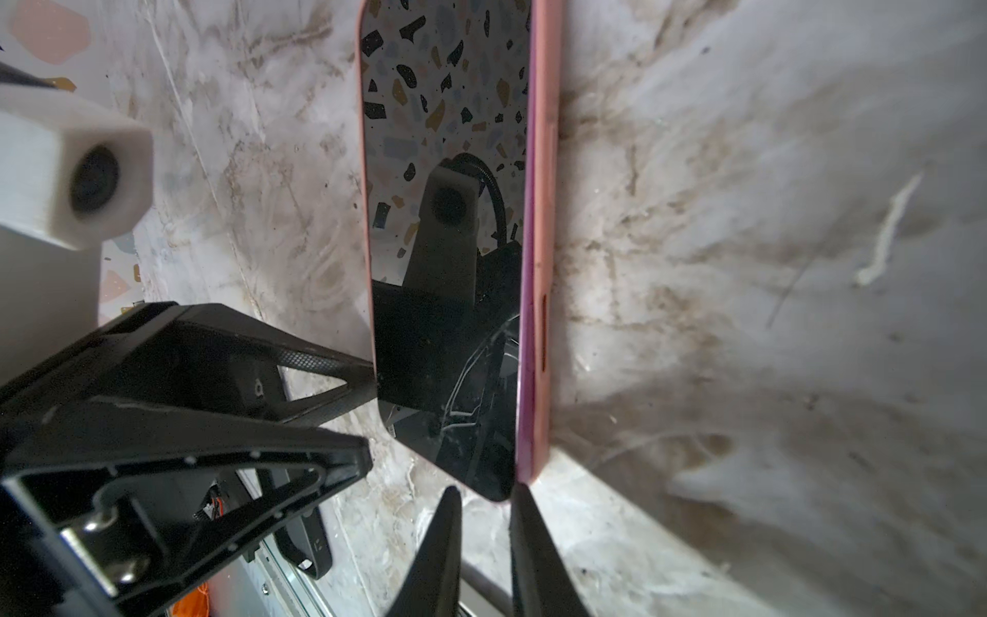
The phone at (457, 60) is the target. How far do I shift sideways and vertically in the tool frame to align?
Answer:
The sideways and vertical offset from the gripper's axis to the phone at (457, 60) is 0.007 meters left and 0.101 meters up.
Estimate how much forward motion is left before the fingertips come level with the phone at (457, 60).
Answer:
The approach-axis offset between the TCP and the phone at (457, 60) is 0.051 meters.
